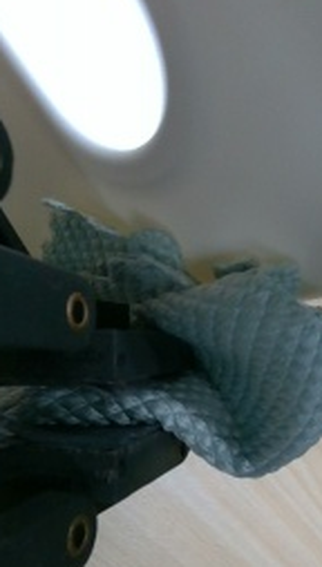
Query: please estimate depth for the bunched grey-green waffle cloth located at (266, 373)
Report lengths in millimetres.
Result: Approximately 92mm.
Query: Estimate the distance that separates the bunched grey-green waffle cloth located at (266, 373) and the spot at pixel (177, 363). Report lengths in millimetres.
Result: Approximately 18mm.
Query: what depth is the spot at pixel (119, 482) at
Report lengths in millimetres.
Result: Approximately 73mm.
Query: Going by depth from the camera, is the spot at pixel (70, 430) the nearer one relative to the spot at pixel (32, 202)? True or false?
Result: True.
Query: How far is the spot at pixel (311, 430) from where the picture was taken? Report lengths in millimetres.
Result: Approximately 91mm.
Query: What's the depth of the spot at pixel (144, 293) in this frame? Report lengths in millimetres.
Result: Approximately 116mm.
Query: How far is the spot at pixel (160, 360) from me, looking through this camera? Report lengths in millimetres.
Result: Approximately 90mm.
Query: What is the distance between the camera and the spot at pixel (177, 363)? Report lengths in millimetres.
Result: Approximately 96mm.
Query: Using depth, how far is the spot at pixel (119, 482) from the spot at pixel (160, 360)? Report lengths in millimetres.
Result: Approximately 24mm.
